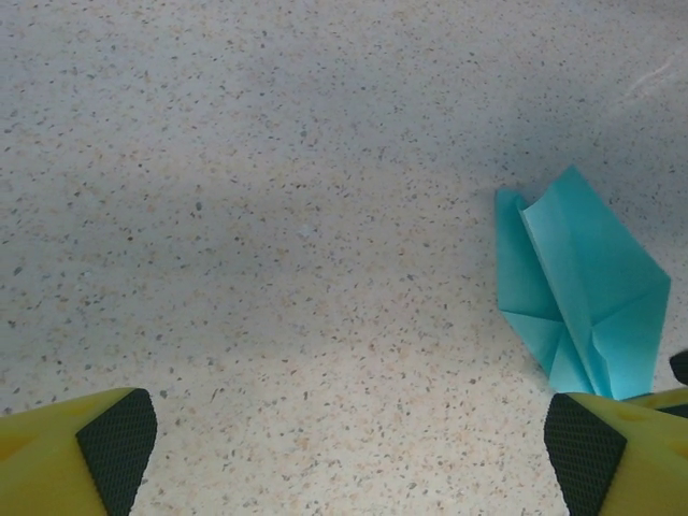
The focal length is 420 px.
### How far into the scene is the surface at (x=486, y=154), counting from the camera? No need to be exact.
32 cm

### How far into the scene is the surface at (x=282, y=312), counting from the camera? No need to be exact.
24 cm

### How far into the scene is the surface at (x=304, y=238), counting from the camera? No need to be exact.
26 cm

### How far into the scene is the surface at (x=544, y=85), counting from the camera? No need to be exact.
36 cm

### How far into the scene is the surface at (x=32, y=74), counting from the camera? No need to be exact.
24 cm

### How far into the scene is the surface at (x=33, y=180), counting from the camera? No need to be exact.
23 cm

